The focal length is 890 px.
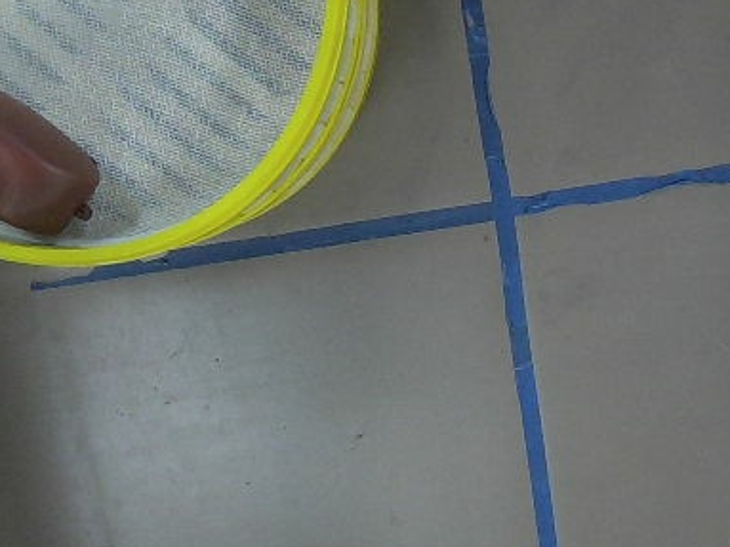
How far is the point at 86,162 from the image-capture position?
0.365 meters

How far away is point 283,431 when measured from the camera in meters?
0.484

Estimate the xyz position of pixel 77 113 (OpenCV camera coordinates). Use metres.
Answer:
(-0.117, -0.065, 0.381)

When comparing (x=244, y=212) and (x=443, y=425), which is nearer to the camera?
(x=244, y=212)

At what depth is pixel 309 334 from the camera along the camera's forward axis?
0.473 m

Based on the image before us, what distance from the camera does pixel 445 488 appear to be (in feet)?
1.571

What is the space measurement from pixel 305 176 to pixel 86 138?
9.9cm

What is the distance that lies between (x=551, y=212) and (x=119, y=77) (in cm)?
21.3

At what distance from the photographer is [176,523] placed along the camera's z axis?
498 millimetres

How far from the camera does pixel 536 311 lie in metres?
0.458

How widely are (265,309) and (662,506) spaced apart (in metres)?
0.240

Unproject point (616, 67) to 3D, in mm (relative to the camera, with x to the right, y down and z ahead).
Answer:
(124, -102, 435)

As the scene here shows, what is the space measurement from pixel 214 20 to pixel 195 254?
141 mm

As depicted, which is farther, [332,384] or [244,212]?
[332,384]

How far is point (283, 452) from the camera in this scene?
48.5cm

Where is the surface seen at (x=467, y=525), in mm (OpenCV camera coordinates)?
(56, 139, 481)

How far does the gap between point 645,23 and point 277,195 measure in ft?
0.649

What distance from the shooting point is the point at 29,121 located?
14.16 inches

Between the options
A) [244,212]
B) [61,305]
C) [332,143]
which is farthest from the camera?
[61,305]

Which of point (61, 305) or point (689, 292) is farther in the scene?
point (61, 305)

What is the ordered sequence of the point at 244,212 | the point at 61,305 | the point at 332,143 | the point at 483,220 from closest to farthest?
1. the point at 244,212
2. the point at 332,143
3. the point at 483,220
4. the point at 61,305

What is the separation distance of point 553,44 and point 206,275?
0.212 m

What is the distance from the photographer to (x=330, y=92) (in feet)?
1.121
